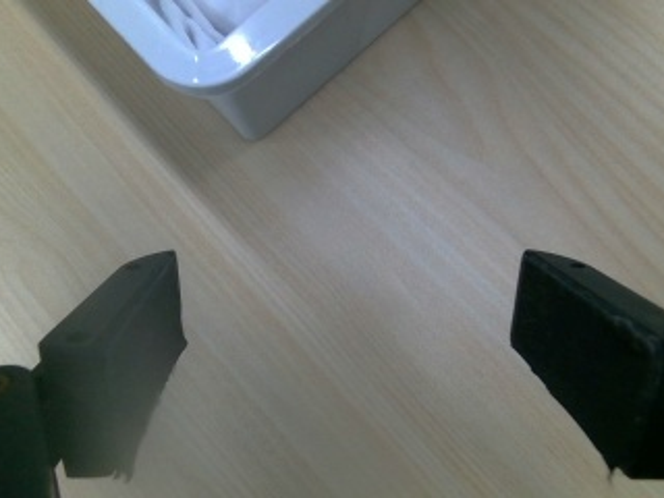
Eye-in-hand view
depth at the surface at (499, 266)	7.1 inches.
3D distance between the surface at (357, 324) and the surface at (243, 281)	1.9 inches.
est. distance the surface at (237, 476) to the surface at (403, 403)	2.8 inches.
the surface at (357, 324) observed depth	7.0 inches.
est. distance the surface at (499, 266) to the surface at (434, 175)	1.7 inches.
